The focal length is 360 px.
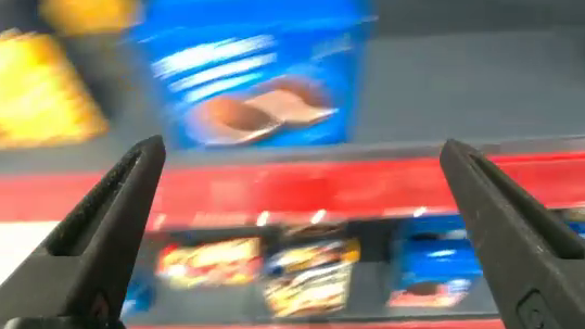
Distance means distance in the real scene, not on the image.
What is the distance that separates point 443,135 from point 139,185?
7.71 inches

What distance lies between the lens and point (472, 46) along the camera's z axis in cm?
28.5

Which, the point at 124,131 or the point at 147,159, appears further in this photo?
the point at 124,131

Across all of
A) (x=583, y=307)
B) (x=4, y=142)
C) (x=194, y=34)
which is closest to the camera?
(x=583, y=307)

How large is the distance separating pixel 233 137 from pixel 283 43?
6.8 cm

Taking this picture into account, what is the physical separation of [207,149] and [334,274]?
28.5 centimetres

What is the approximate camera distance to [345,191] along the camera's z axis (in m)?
0.223

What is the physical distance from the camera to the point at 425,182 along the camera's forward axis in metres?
0.224

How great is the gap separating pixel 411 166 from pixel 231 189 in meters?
0.111

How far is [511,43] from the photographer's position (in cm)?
28.4

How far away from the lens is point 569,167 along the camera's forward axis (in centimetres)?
22.7

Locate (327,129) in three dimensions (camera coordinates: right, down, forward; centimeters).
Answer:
(2.0, -2.0, 21.2)

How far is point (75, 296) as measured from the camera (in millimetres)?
65

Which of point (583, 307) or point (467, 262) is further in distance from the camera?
point (467, 262)

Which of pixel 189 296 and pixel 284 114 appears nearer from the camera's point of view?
pixel 284 114

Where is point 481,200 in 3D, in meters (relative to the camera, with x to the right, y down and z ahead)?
(0.051, 0.010, 0.099)

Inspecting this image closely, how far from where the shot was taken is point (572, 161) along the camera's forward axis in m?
0.225

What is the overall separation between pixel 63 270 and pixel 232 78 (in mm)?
133

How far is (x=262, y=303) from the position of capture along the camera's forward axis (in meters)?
0.545

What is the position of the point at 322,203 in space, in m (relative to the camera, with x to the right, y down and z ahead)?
(0.019, 0.024, 0.224)

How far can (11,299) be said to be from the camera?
6.3 cm

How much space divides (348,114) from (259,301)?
1.397 feet

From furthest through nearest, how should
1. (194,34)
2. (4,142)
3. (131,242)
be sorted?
(4,142) > (194,34) > (131,242)
